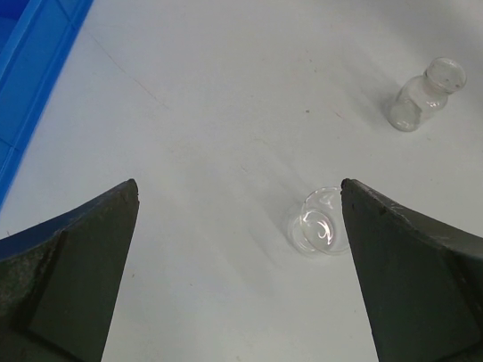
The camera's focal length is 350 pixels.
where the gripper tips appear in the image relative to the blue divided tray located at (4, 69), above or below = below
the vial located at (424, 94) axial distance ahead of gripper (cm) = 18.4
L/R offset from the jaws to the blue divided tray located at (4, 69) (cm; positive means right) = -21.4
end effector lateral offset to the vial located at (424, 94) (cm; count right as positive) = +18.4
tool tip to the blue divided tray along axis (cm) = 17.4
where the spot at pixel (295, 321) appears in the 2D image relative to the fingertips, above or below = below
